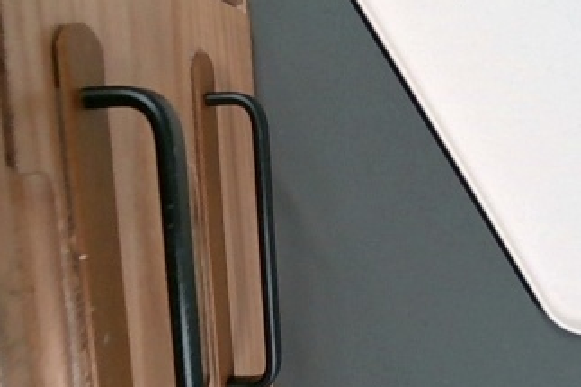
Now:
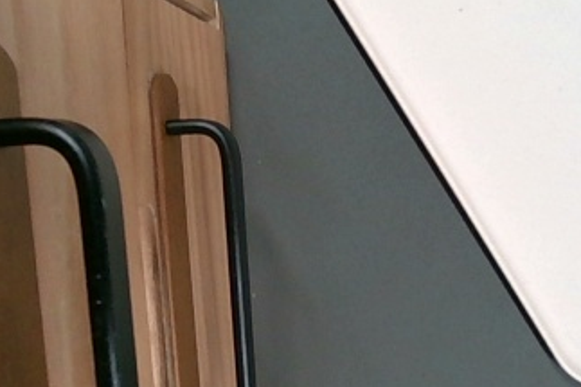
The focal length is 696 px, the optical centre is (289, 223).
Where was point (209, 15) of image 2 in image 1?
[237, 1]
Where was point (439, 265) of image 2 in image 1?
[440, 225]
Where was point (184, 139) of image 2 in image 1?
[218, 109]
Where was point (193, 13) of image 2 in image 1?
[225, 0]
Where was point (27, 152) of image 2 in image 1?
[109, 114]
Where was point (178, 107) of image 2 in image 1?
[214, 82]
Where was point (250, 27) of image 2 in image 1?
[274, 12]
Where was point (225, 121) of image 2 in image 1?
[252, 94]
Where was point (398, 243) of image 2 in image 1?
[404, 205]
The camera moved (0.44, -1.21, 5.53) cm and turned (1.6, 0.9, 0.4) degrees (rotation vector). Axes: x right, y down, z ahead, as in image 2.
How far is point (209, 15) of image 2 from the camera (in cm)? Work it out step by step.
In image 1: (237, 1)
Lens distortion: small
Corrected for the turn = (237, 1) rotated by (-1.6, -0.9, -0.4) degrees = (225, 22)
Parallax in x = 225 - 209 = 16 px
Pixels from centre = 225 - 289 = -64 px
Depth = (focal length * move right - pixels from centre * move ahead) / parallax = (696 * 0.44 - (-64) * 5.53) / 16 = (306.24 - (-353.92)) / 16 = 660.16 / 16 = 41.3 cm
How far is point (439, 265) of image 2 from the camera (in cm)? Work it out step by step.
In image 1: (440, 225)
Lens distortion: small
Corrected for the turn = (440, 225) rotated by (-1.6, -0.9, -0.4) degrees = (429, 243)
Parallax in y = 243 - 265 = -22 px
Pixels from centre = 243 - 223 = 20 px
Depth = (focal length * move down - pixels from centre * move ahead) / parallax = (696 * (-1.21) - 20 * 5.53) / (-22) = (-842.16 - 110.6) / (-22) = -952.76 / (-22) = 43.3 cm
